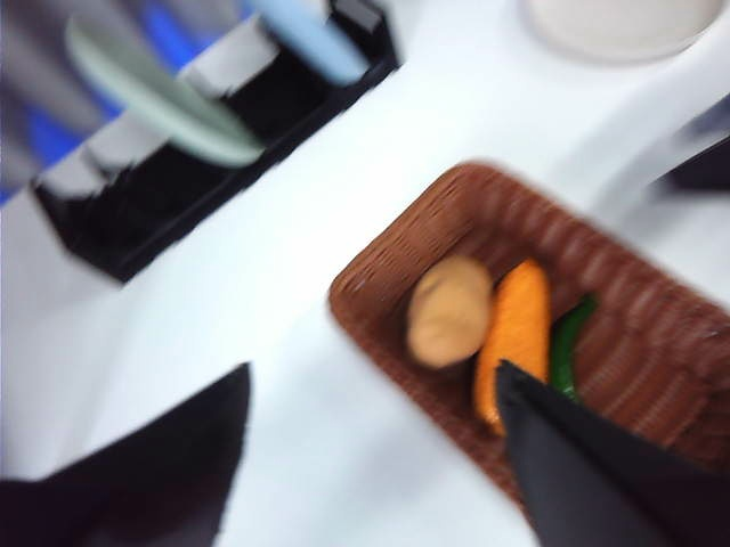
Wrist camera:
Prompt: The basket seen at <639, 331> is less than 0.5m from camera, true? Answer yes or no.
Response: Yes

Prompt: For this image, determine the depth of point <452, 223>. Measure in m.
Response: It's 0.466m away.

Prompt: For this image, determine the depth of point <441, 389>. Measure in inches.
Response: The camera is 16.8in from point <441, 389>.

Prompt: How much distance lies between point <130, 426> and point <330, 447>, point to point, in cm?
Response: Roughly 19.7cm in a straight line.

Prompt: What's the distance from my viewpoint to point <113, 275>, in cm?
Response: Its depth is about 53.7cm.

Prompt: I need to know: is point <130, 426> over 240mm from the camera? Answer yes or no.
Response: Yes

